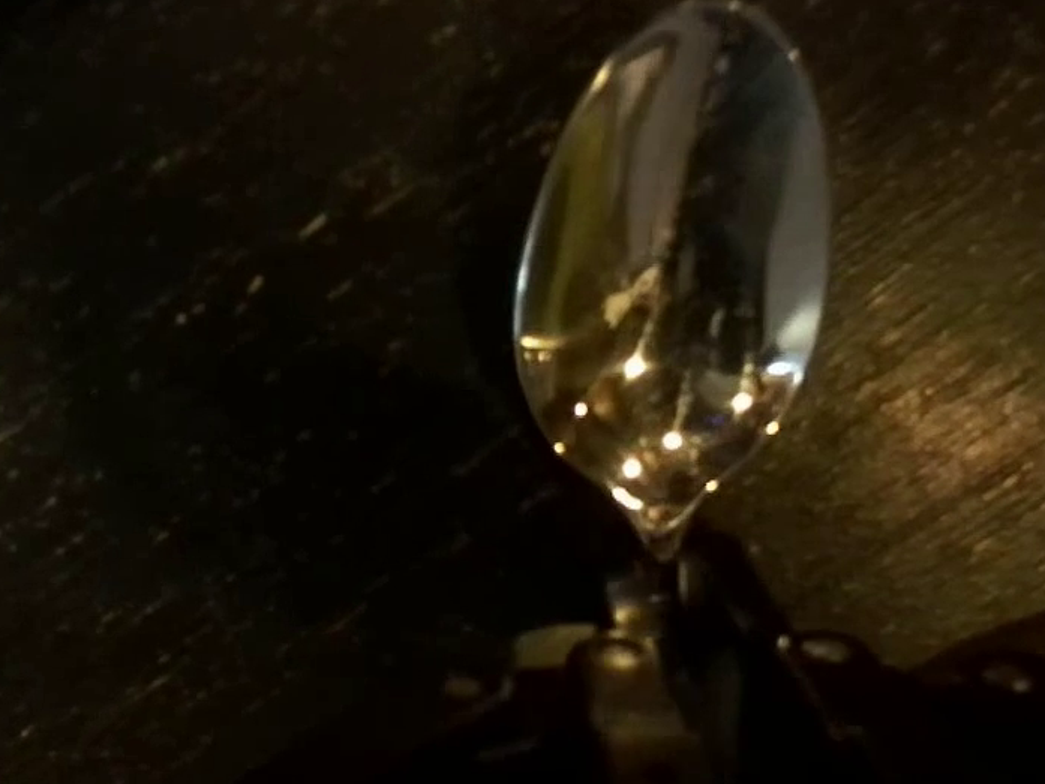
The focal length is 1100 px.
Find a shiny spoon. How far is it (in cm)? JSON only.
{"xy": [676, 272], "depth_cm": 14.9}
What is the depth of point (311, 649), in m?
0.18
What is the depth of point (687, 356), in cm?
15.4
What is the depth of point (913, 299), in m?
0.17
